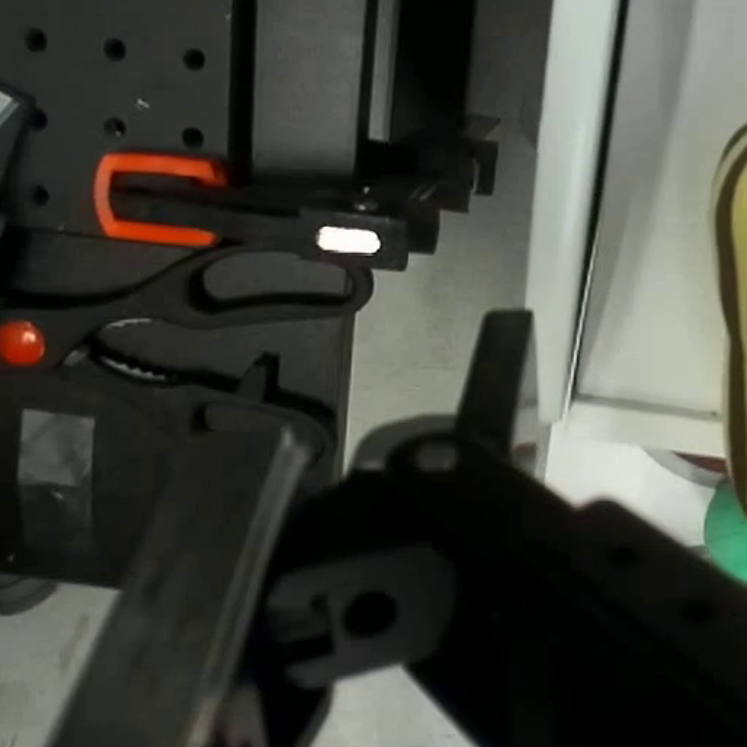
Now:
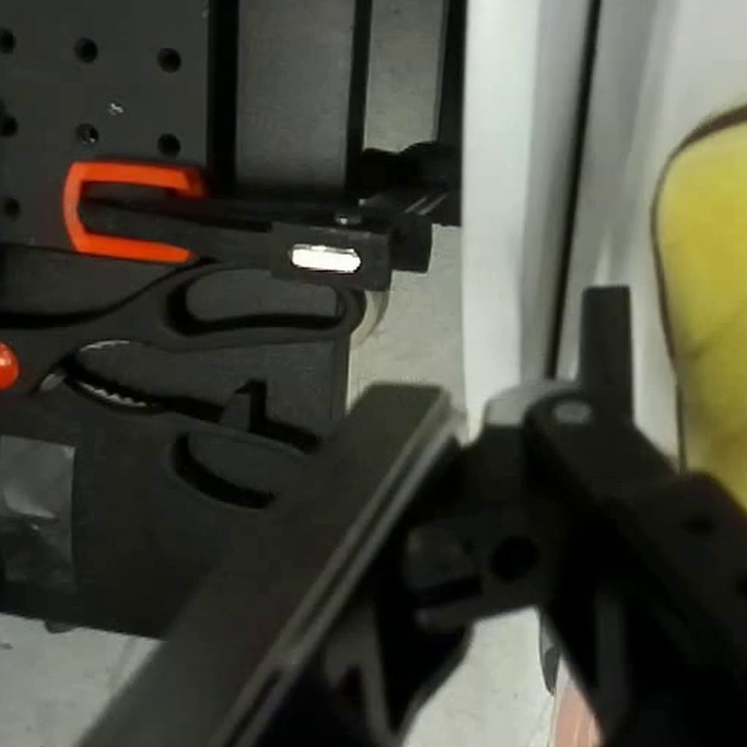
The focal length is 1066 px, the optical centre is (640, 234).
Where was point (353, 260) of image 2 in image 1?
[374, 243]
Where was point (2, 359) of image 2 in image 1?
[27, 337]
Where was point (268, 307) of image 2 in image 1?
[280, 286]
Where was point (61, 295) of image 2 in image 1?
[84, 277]
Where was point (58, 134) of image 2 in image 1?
[86, 127]
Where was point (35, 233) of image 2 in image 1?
[64, 219]
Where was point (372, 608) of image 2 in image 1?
on the gripper
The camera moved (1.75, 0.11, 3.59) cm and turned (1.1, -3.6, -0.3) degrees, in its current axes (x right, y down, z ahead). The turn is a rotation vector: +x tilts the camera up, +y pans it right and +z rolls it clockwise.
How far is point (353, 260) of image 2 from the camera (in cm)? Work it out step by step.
Same point in image 1: (374, 243)
Lens distortion: small
With the camera's turn undone = (374, 243) rotated by (-1.1, 3.6, 0.3) degrees = (444, 262)
Shift in x = 444 - 353 = 91 px
Pixels from centre = 444 - 640 = -196 px
Depth = (focal length * move right - pixels from centre * move ahead) / shift = (1066 * 1.75 - (-196) * 3.59) / 91 = (1865.5 - (-703.64)) / 91 = 2569.14 / 91 = 28.2 cm
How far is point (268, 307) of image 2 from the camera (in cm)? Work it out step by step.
Same point in image 1: (280, 286)
Lens distortion: small
With the camera's turn undone = (280, 286) rotated by (-1.1, 3.6, 0.3) degrees = (353, 304)
Shift in x = 353 - 268 = 85 px
Pixels from centre = 353 - 640 = -287 px
Depth = (focal length * move right - pixels from centre * move ahead) / shift = (1066 * 1.75 - (-287) * 3.59) / 85 = (1865.5 - (-1030.33)) / 85 = 2895.83 / 85 = 34.1 cm
